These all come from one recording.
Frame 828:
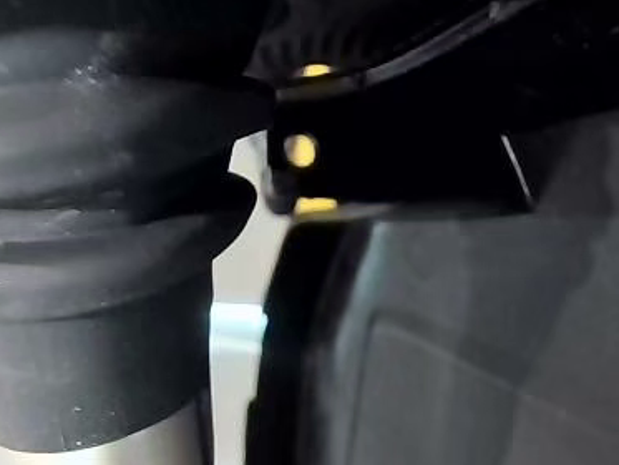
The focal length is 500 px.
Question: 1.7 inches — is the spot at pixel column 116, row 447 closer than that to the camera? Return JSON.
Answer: {"value": false}

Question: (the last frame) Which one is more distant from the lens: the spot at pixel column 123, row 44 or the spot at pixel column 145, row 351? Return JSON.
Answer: {"value": "spot at pixel column 145, row 351"}

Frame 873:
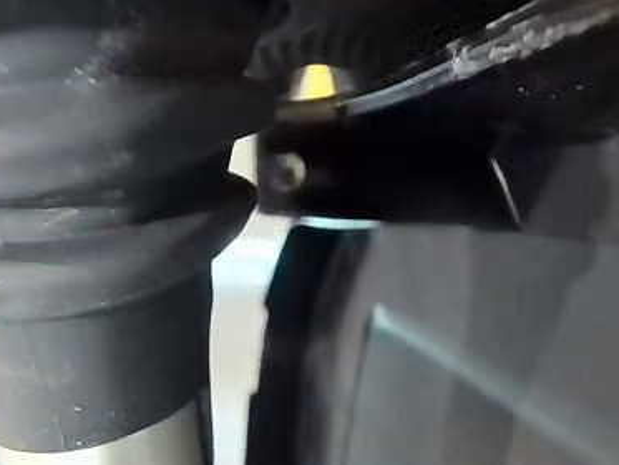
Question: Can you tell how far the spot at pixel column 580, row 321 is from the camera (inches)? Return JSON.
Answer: {"value_in": 5}

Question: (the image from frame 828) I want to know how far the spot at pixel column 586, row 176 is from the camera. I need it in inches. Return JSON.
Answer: {"value_in": 5}

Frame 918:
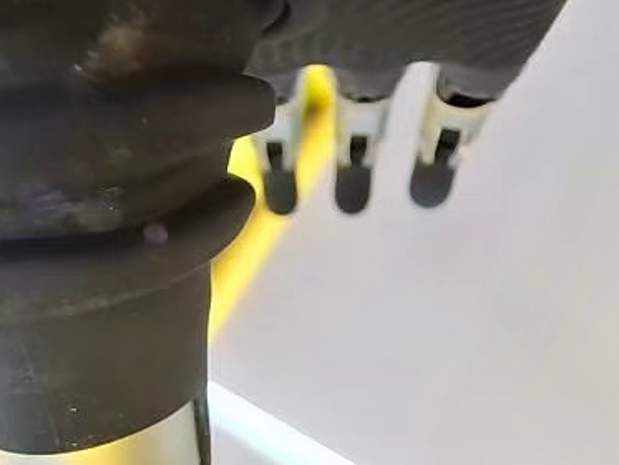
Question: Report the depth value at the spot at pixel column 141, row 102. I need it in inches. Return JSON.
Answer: {"value_in": 2}

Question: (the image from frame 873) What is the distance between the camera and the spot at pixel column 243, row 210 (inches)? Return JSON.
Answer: {"value_in": 3}

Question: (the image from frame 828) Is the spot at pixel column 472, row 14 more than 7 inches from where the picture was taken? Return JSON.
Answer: {"value": false}

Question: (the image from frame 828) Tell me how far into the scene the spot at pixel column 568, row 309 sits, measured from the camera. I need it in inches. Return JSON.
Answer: {"value_in": 5}

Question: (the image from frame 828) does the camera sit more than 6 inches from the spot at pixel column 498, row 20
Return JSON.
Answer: {"value": false}

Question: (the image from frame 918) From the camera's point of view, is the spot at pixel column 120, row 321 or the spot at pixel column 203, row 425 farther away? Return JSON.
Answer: {"value": "spot at pixel column 203, row 425"}

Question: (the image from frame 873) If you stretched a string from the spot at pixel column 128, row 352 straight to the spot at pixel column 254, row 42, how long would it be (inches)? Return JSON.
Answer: {"value_in": 2}

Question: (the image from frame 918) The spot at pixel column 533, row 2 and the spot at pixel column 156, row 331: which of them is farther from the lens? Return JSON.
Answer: {"value": "spot at pixel column 533, row 2"}

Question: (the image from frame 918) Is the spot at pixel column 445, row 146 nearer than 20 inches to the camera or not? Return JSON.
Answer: {"value": true}

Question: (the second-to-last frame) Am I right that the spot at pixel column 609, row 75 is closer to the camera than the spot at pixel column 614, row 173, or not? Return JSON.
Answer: {"value": true}

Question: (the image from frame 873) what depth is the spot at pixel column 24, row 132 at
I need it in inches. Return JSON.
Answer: {"value_in": 2}

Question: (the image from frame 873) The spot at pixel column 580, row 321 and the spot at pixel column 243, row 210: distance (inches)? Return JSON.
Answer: {"value_in": 4}

